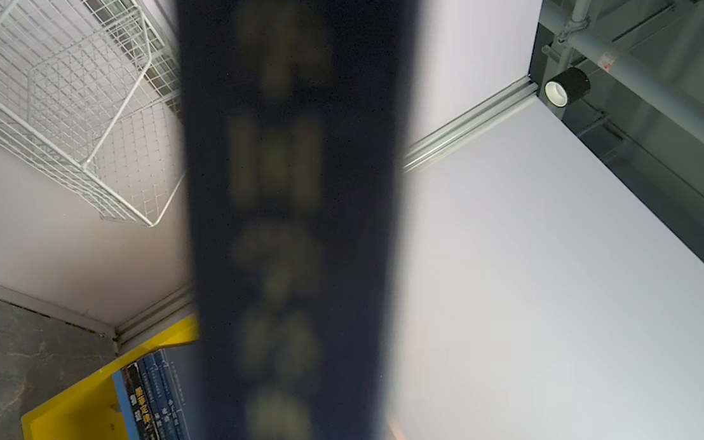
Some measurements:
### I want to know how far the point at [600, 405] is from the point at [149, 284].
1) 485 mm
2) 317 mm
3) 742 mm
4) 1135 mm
3) 742 mm

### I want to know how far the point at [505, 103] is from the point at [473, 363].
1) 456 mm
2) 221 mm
1) 456 mm

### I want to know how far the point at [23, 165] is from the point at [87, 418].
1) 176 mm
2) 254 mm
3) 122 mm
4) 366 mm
4) 366 mm

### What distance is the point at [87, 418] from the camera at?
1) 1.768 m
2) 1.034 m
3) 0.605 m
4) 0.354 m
3) 0.605 m

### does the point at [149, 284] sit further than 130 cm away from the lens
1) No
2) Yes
1) No

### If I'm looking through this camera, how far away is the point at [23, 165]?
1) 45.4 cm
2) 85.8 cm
1) 45.4 cm

